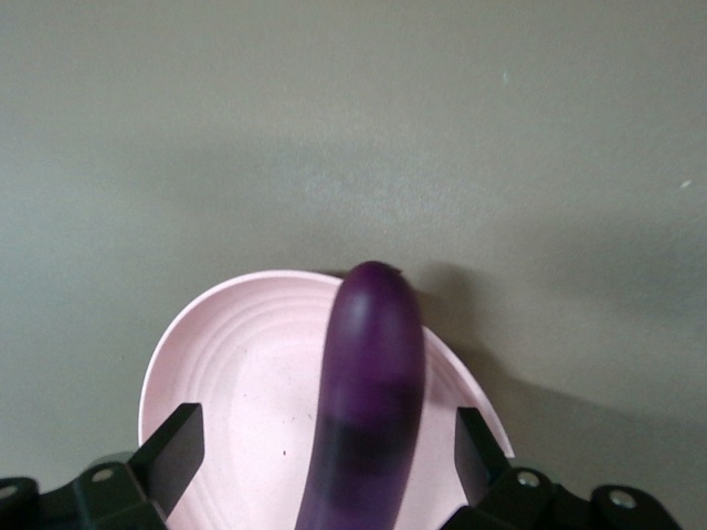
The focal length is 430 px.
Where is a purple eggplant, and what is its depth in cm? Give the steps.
Position in the image: (370, 387)
Edge pixels: (320, 393), (422, 409)
Span in the image = √((422 − 320)² + (409 − 393)²) = 103 px
Real span ≈ 3.7 cm
Depth = focal length × real span ÷ span in the image = 430 × 3.7 ÷ 103 = 15.4 cm
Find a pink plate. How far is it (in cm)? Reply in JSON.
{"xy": [244, 377], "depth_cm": 22.4}
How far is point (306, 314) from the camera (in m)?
0.204
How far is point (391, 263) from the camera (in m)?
0.196
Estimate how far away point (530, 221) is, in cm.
17.2
